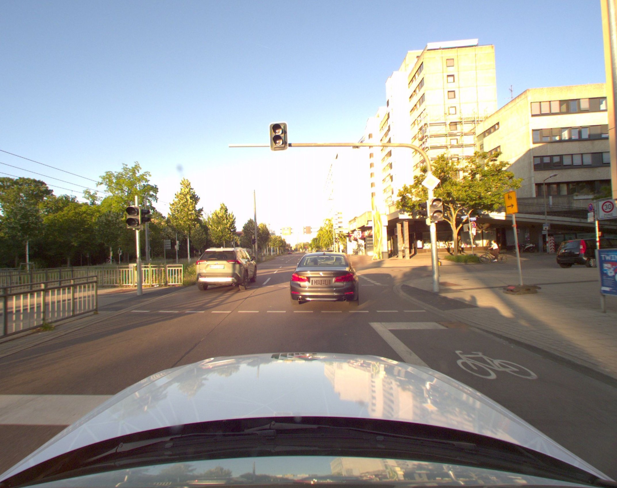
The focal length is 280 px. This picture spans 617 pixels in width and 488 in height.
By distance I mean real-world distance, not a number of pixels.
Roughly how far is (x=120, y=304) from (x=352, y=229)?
48.3 metres

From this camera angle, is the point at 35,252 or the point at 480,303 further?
the point at 35,252

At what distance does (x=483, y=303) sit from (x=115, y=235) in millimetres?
32137

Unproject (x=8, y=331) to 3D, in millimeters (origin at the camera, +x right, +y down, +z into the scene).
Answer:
(-5241, 1500, 4501)

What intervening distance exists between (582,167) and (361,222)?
28.3m

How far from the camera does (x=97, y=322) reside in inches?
230

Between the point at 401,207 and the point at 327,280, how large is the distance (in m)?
23.5

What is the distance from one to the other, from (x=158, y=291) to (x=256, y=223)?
3529 cm

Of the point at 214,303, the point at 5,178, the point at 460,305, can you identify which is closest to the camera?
the point at 460,305

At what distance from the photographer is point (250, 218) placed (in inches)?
1779

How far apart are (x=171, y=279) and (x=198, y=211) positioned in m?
8.29

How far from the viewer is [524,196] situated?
39.8 metres

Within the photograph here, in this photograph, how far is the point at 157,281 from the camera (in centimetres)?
1216

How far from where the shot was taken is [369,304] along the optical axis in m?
7.83

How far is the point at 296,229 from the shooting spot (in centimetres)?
6832

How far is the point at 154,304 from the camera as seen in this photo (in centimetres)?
786

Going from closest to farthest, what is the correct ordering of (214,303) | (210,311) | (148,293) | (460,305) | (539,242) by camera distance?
(210,311)
(460,305)
(214,303)
(148,293)
(539,242)

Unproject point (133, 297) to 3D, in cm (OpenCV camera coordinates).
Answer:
(-604, 180, 916)

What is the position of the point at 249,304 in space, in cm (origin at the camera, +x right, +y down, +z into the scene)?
(-169, 170, 778)

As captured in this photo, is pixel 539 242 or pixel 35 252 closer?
pixel 539 242

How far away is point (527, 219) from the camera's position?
30.9m

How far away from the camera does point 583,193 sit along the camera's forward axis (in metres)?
35.6

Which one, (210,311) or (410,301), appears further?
(410,301)
